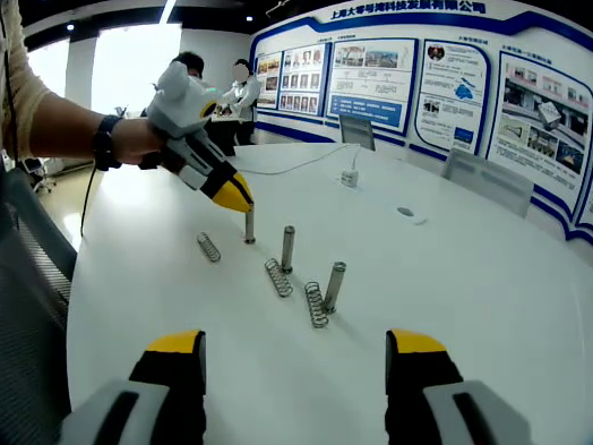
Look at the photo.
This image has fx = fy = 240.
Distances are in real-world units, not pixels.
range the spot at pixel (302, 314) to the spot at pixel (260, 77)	4.623 meters
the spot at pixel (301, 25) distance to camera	2.676 meters
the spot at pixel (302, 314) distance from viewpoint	0.222 meters
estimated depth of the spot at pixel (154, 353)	0.073 meters
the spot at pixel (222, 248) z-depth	0.303 meters
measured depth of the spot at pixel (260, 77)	3.844 meters
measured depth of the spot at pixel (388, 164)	0.919 meters
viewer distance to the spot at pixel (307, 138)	3.279 meters
